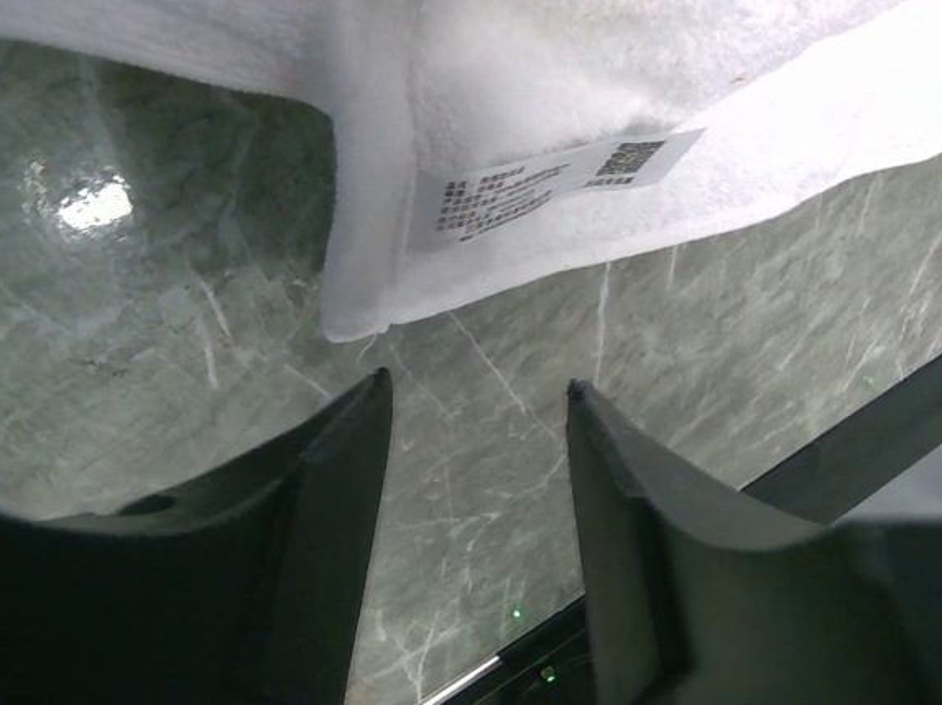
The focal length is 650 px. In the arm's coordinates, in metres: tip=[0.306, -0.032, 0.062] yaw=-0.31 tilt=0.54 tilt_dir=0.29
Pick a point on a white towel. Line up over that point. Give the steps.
White towel: pixel (485, 55)
Going straight down, the gripper lands at: (410, 290)
Offset right in the image ≈ 0.010 m
Offset up in the image ≈ 0.070 m
Image right, in the arm's axes = (cos(yaw), sin(yaw)) = (cos(-0.31), sin(-0.31)) = (0.952, -0.305)
Image up, in the arm's axes = (-sin(yaw), cos(yaw)) = (0.305, 0.952)
Move = offset right * image right + offset up * image up = 0.010 * (0.952, -0.305) + 0.070 * (0.305, 0.952) = (0.031, 0.064) m
New position = tip + move = (0.306, -0.032) + (0.031, 0.064) = (0.337, 0.032) m
Distance to move = sqrt(0.031^2 + 0.064^2) = 0.071 m
Lined up before moving (within 0.02 m)? 0.071 >= 0.02, so no
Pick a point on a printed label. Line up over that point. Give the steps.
Printed label: pixel (614, 170)
Going straight down, the gripper lands at: (410, 290)
Offset right in the image ≈ 0.058 m
Offset up in the image ≈ 0.031 m
Image right, in the arm's axes = (cos(yaw), sin(yaw)) = (cos(-0.31), sin(-0.31)) = (0.952, -0.305)
Image up, in the arm's axes = (-sin(yaw), cos(yaw)) = (0.305, 0.952)
Move = offset right * image right + offset up * image up = 0.058 * (0.952, -0.305) + 0.031 * (0.305, 0.952) = (0.065, 0.012) m
New position = tip + move = (0.306, -0.032) + (0.065, 0.012) = (0.371, -0.020) m
Distance to move = sqrt(0.065^2 + 0.012^2) = 0.066 m
Lined up before moving (within 0.02 m)? 0.066 >= 0.02, so no
